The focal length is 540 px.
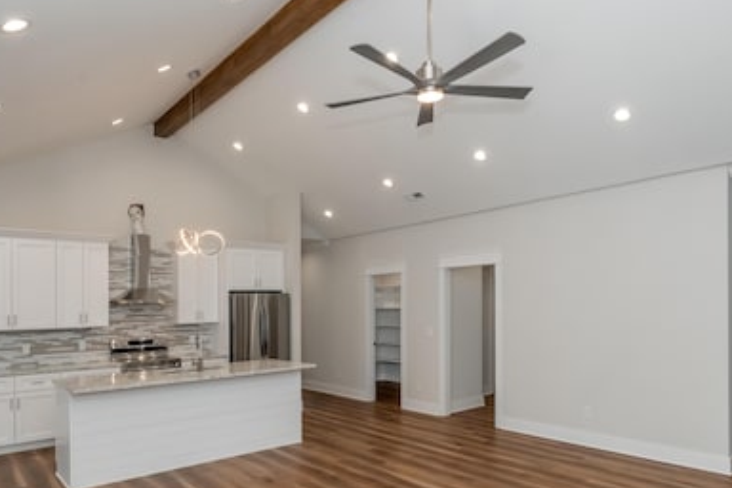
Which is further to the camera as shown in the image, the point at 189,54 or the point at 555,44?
the point at 189,54

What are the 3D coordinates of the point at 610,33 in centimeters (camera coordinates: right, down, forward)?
(178, -150, 390)

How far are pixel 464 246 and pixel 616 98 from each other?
3.23m

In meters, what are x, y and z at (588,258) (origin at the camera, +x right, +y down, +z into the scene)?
(2.49, 0.16, 5.79)

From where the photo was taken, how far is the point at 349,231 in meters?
9.16

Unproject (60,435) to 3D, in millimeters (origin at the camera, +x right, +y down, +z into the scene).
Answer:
(-2750, 1775, 5134)

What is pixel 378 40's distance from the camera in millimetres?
4875

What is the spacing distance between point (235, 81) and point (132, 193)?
2.84m

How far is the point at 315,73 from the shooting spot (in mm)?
5634

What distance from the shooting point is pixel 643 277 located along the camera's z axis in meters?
5.27

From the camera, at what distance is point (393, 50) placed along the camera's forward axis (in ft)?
16.2

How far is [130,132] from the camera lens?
801 cm

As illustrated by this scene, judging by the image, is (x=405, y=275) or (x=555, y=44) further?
(x=405, y=275)

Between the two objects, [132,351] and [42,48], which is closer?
[42,48]

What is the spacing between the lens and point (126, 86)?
558cm

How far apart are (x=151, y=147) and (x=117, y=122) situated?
3.46ft

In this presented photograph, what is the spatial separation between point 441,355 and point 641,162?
12.4 ft

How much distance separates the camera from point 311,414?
775cm

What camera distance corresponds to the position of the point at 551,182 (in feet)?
19.3

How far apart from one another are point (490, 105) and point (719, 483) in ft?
13.1

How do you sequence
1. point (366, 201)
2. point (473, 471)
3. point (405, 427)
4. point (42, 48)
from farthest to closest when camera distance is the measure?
1. point (366, 201)
2. point (405, 427)
3. point (473, 471)
4. point (42, 48)

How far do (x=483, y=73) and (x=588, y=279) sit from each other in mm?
2577

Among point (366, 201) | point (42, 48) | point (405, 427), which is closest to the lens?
point (42, 48)
